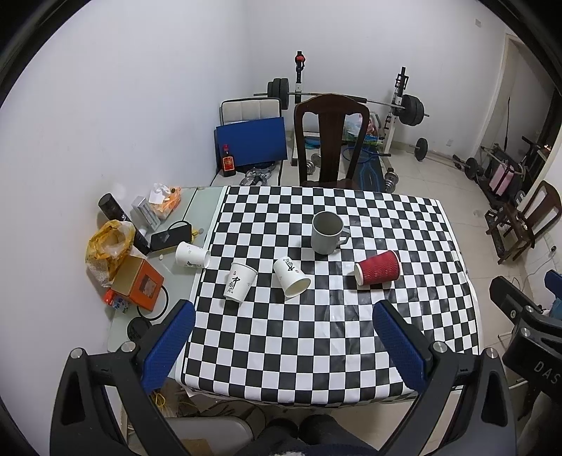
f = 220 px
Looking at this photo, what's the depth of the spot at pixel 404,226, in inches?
The spot at pixel 404,226 sits about 26.2 in away.
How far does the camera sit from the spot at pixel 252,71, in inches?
Maybe 66.5 in.
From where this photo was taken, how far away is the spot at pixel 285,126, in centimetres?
Its depth is about 221.1 cm.
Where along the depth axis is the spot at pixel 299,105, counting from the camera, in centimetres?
It's 95.2 cm away.
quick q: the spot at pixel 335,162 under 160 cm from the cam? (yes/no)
Yes.
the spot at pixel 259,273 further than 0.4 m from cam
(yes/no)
Yes.
